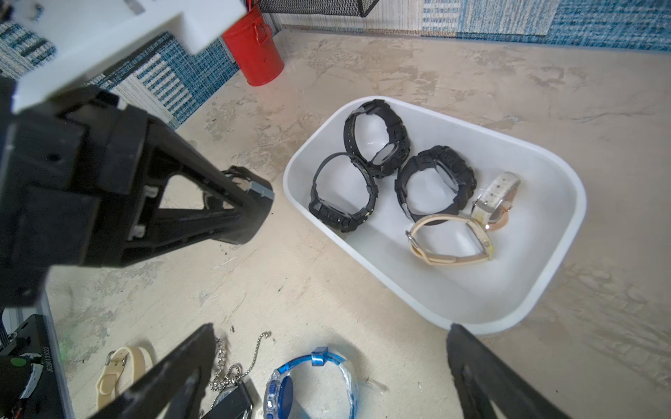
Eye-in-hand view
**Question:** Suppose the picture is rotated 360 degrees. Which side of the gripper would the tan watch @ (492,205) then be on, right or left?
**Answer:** right

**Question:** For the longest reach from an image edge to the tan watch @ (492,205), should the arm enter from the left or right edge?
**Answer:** left

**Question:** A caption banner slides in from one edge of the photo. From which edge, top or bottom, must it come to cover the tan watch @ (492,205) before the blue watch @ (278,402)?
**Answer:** top

